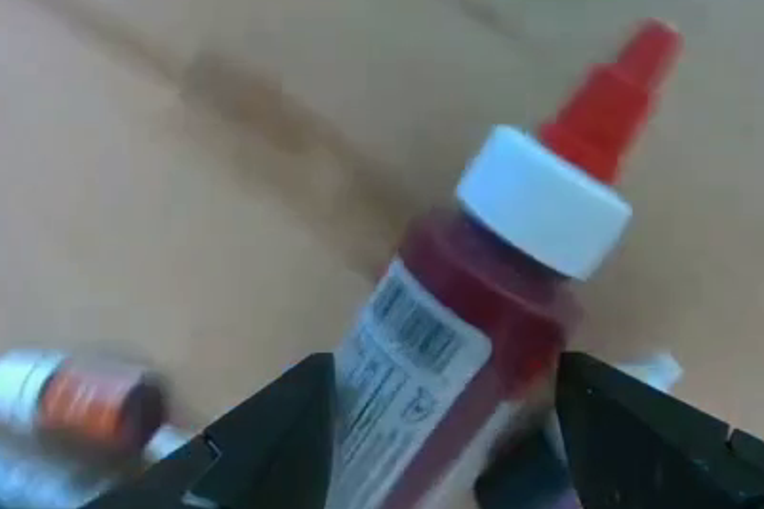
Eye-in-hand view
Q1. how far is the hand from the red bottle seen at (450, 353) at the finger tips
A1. Around 1.0 inches

